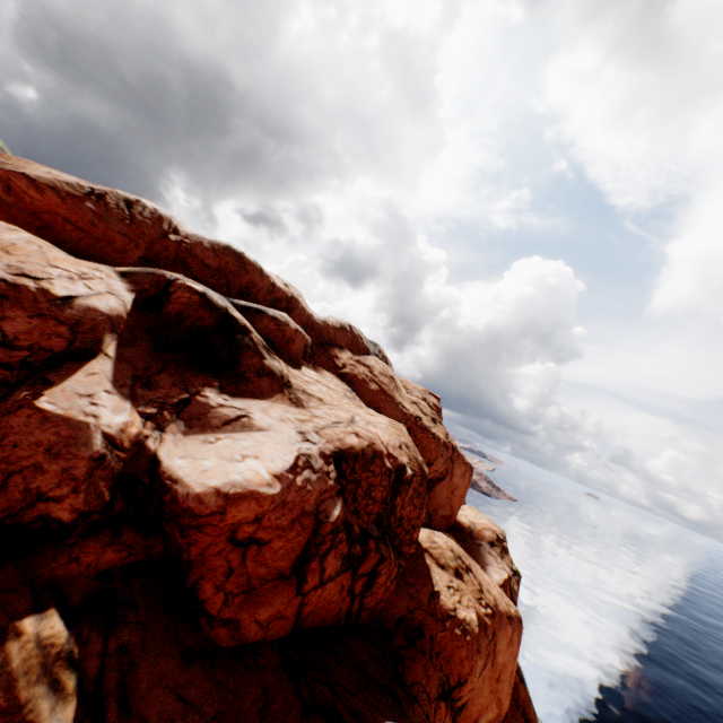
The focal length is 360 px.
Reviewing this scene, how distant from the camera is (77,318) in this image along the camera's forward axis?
1507cm

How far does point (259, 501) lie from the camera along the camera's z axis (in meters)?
13.0

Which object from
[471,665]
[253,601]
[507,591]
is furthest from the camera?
[507,591]

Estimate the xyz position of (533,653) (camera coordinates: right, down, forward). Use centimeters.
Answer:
(2350, 3984, 4931)

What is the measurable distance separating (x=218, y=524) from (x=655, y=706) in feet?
226

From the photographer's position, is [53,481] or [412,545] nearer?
[53,481]

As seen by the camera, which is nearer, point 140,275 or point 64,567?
point 64,567

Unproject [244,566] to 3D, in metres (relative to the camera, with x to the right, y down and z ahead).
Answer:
(-4.39, 7.69, 13.56)

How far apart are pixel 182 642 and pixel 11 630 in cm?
482

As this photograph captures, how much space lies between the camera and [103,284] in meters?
18.1

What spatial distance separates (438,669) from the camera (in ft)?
63.2

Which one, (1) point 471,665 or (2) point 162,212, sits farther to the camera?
(2) point 162,212

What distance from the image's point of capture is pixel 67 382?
44.4 feet

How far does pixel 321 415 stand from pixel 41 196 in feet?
66.1

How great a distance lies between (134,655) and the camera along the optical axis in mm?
10859

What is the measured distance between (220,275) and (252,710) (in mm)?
23236

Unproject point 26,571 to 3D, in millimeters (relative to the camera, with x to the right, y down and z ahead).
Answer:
(-9649, 6037, 10414)

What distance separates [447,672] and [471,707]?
7.59 meters

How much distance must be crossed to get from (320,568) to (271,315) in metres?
16.0

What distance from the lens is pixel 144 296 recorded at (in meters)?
19.7

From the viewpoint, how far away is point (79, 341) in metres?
14.9

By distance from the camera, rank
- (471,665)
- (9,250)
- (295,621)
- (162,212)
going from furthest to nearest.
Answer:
(162,212) > (471,665) > (9,250) > (295,621)

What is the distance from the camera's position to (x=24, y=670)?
8.85m
